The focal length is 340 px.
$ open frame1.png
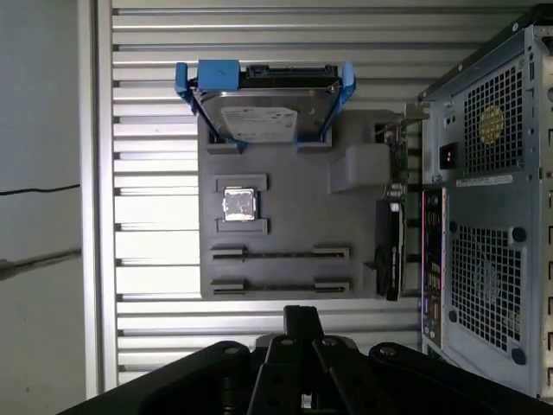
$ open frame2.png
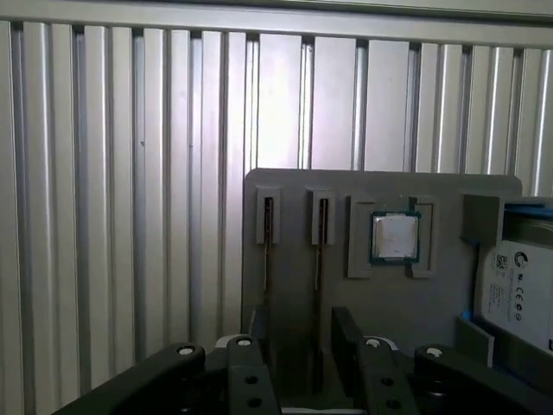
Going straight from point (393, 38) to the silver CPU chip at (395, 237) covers 0.142 meters.
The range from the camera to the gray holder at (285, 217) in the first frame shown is 0.368 meters.
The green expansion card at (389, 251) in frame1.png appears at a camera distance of 0.302 meters.
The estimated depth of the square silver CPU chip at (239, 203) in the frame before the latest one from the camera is 0.356 meters.
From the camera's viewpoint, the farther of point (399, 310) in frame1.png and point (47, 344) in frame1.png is point (47, 344) in frame1.png.
